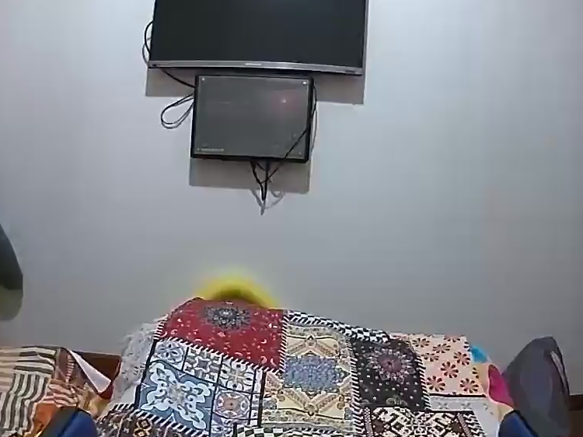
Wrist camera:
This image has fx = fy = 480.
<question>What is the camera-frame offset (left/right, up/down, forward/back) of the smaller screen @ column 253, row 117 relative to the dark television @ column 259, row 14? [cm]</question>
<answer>1.5 to the left, 36.3 down and 7.4 forward</answer>
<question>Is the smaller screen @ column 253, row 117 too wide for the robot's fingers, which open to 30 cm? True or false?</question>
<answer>True</answer>
